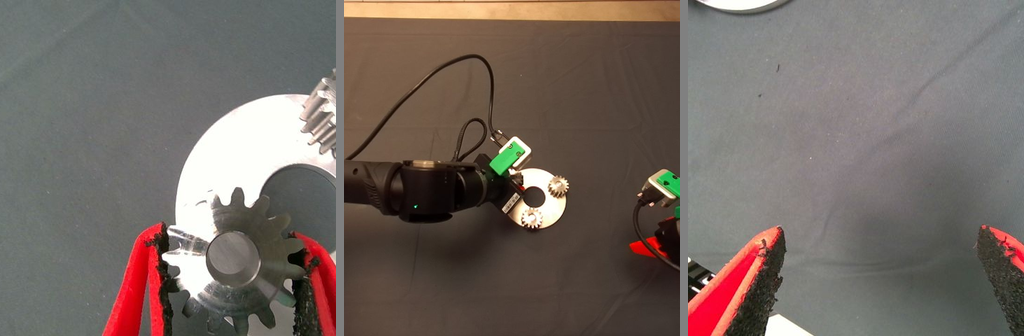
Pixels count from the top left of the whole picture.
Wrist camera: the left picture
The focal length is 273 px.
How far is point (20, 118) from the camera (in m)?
0.161
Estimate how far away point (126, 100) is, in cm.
16.4
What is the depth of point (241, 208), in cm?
8.0
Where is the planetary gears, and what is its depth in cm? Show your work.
Position in the image: (237, 263)
Edges: (212, 194), (257, 315)
Apparent size = √((257 - 212)² + (315 - 194)²) = 129 px
Actual size ≈ 3.6 cm
Distance = focal length × actual size / apparent size = 273 × 3.6 / 129 = 7.6 cm
